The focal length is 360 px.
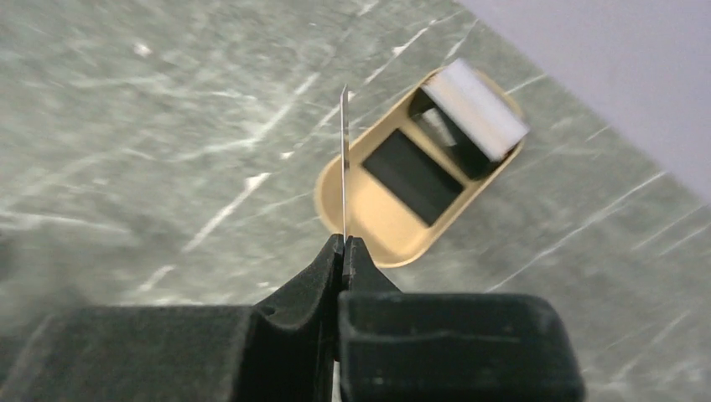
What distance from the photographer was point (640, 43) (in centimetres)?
29.4

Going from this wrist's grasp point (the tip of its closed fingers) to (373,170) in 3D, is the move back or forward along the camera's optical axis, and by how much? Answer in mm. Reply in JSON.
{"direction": "forward", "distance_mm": 183}

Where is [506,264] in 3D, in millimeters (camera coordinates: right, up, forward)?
(130, -58, 326)

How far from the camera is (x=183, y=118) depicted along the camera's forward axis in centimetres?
33.8

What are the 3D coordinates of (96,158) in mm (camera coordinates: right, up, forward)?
(-240, 37, 325)

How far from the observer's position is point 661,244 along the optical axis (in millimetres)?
339

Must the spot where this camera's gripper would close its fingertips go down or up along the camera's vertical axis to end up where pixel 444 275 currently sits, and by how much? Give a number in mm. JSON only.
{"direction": "down", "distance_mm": 49}

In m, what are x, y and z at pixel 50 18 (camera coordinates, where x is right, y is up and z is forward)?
(-0.306, 0.178, 0.354)

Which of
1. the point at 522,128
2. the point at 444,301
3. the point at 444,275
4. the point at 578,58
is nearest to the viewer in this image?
the point at 444,301

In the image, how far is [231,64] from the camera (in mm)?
354

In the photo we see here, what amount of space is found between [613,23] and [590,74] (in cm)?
5.6

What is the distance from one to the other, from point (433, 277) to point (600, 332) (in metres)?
0.156

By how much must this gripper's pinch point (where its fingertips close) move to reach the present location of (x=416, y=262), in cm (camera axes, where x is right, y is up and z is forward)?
(5.4, -3.7, 17.2)

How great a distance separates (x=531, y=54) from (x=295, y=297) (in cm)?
38.6

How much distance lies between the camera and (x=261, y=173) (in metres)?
0.331

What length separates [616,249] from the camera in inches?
13.21

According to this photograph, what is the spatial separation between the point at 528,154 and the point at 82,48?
0.445m

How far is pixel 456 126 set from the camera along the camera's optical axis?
29.4 centimetres

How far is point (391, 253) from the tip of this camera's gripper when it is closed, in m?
0.172

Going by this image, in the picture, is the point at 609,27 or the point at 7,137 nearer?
the point at 609,27

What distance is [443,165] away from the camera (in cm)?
33.7

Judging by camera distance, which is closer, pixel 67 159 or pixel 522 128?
pixel 522 128

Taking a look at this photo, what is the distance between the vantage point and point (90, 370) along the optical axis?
0.098 feet

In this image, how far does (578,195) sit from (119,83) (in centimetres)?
45.1

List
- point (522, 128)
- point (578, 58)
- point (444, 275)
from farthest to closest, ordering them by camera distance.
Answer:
point (578, 58), point (444, 275), point (522, 128)

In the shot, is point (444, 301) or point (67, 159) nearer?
point (444, 301)

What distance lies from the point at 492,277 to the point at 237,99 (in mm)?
288
